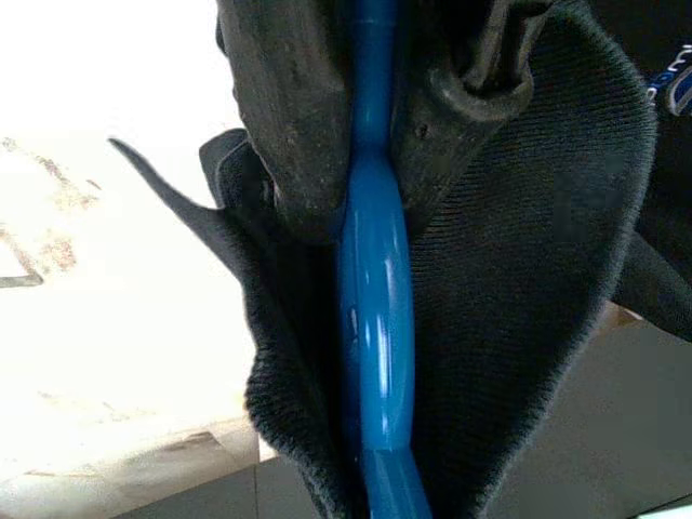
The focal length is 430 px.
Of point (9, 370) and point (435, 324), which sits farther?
point (9, 370)

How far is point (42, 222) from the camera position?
80.6 centimetres

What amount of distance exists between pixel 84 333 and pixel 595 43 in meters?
1.089

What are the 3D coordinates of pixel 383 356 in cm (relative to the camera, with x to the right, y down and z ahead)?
(0.6, 1.5, 6.8)

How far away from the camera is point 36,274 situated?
85.5 centimetres

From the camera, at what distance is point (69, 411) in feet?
3.404

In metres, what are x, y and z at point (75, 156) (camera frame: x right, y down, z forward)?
(-0.491, -0.195, 0.760)

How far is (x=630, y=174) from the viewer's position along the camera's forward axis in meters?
0.082

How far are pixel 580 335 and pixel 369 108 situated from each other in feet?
0.181

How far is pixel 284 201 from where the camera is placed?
0.073 metres

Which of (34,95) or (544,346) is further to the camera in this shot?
(34,95)

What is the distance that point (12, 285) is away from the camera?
85.6 cm

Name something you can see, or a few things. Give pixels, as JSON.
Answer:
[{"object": "blue hanger", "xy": [373, 282]}]

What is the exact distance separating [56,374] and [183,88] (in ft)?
2.391

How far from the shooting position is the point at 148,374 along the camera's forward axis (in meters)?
1.029

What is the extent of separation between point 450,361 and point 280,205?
0.155 ft

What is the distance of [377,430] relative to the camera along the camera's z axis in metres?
0.069

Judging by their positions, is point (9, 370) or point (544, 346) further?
point (9, 370)
